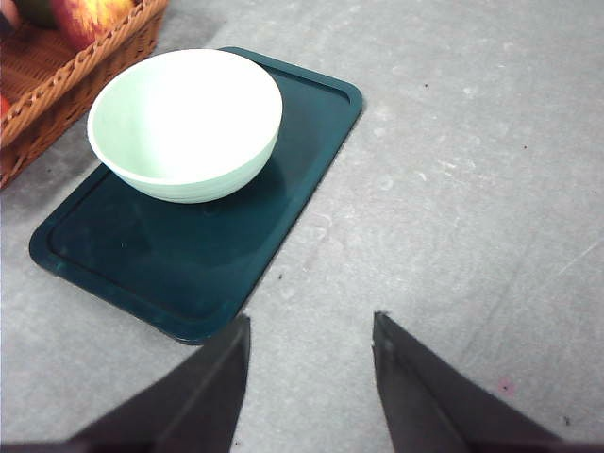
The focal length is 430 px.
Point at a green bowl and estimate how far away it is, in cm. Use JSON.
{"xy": [186, 124], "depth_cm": 35.0}
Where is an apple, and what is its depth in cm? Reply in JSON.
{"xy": [90, 14], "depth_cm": 36.0}
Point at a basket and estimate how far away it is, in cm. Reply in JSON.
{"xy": [86, 71], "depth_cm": 33.5}
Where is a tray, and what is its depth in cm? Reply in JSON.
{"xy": [142, 265], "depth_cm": 30.1}
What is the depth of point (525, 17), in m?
0.468
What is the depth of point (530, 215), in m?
0.329
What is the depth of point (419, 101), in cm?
39.7
